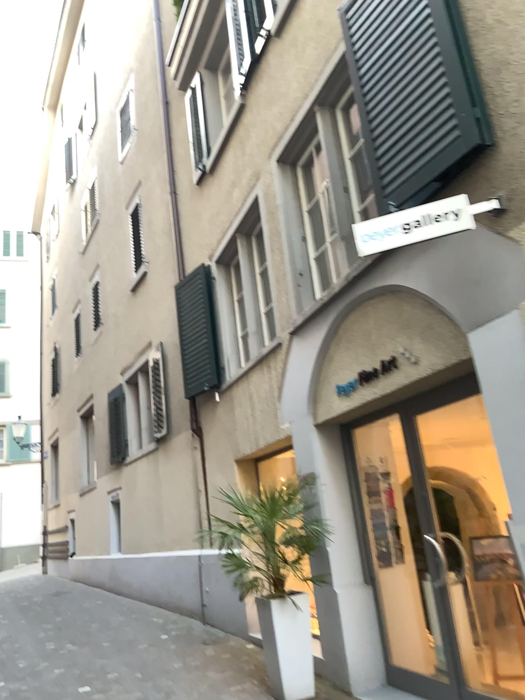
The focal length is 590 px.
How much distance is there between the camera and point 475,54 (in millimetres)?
2984

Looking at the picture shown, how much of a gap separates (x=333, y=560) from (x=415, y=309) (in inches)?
82.2

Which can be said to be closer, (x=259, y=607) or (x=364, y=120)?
(x=364, y=120)

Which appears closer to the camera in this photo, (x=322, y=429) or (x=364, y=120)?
(x=364, y=120)

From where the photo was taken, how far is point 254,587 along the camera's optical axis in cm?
442

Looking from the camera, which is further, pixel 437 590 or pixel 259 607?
pixel 259 607

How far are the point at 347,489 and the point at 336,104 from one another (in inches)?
123

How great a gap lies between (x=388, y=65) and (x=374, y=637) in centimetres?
398

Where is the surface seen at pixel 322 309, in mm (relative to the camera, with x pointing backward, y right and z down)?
(-4629, 467, -309)

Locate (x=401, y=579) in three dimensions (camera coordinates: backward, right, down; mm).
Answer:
(-4629, 1095, 1832)

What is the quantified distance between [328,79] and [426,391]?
2720 mm

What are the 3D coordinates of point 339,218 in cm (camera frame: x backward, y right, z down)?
(-478, 62, -106)

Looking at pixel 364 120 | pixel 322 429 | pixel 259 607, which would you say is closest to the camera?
pixel 364 120

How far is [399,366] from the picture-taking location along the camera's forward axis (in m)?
3.73

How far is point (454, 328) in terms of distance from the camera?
3238 mm

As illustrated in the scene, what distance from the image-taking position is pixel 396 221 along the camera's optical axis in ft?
9.66

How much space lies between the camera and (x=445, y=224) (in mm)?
2850

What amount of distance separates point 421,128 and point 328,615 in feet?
11.2

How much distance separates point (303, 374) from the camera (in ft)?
15.9

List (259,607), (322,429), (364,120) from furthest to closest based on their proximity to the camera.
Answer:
(322,429) > (259,607) > (364,120)

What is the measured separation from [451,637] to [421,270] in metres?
2.28

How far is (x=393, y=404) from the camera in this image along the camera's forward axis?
3.97 meters

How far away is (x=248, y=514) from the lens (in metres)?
4.43
